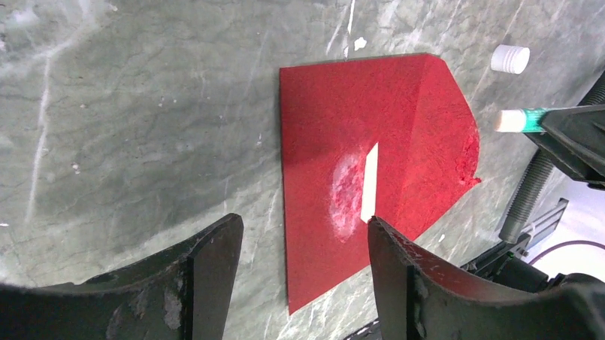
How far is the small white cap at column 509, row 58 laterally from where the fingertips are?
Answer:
15.3cm right
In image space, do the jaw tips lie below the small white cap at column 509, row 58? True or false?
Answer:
true
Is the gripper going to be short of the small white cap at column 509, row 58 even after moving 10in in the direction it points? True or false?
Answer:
false
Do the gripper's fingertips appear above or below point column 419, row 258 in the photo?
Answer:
above
